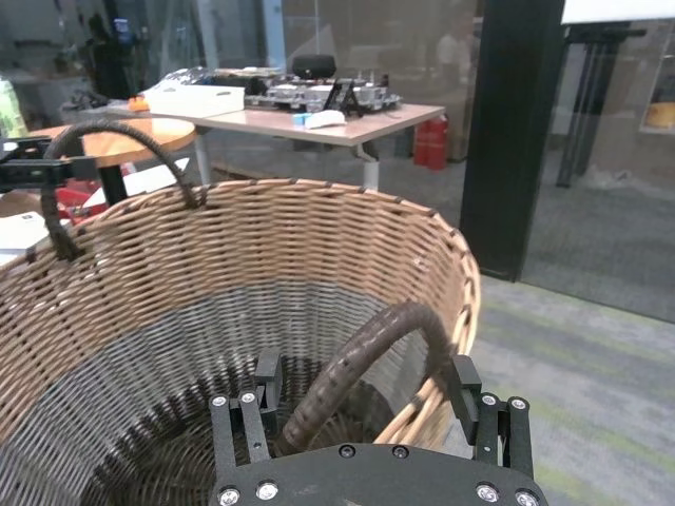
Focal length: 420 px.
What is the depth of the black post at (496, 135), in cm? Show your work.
Actual size ≈ 28.1 cm
Opposite edges: (470, 132), (545, 141)
Size in the image = √((545 - 470)² + (141 - 132)²) = 76 px
Depth = focal length × actual size / size in the image = 420 × 28.1 / 76 = 155.3 cm
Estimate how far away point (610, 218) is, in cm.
154.0
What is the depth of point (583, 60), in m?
1.388
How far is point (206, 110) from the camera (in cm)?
161.8
